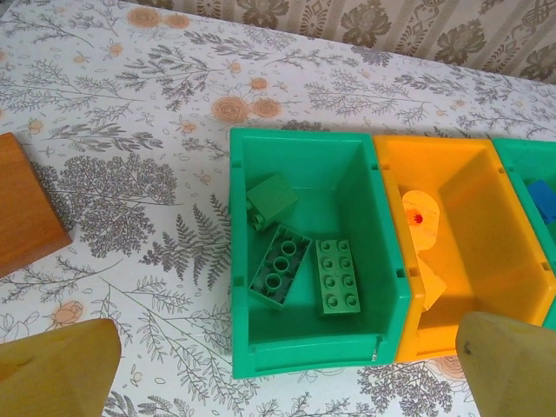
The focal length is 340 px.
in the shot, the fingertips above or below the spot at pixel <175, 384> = above
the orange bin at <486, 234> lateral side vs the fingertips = right
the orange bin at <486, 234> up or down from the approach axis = down
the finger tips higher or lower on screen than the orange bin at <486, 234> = lower
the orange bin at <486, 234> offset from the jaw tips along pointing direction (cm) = 19.7
